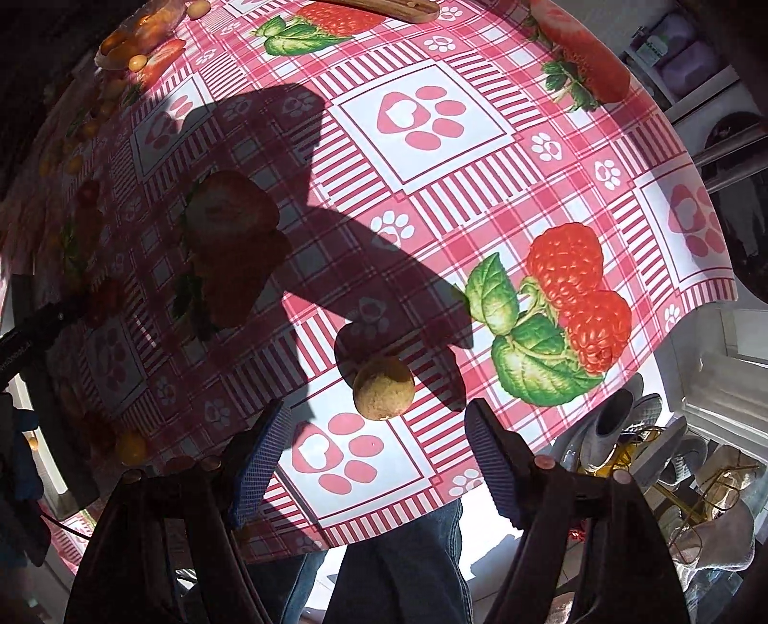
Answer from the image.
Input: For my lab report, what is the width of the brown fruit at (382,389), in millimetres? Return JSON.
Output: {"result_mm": 26}
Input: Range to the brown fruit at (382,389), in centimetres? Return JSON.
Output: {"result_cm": 12.1}
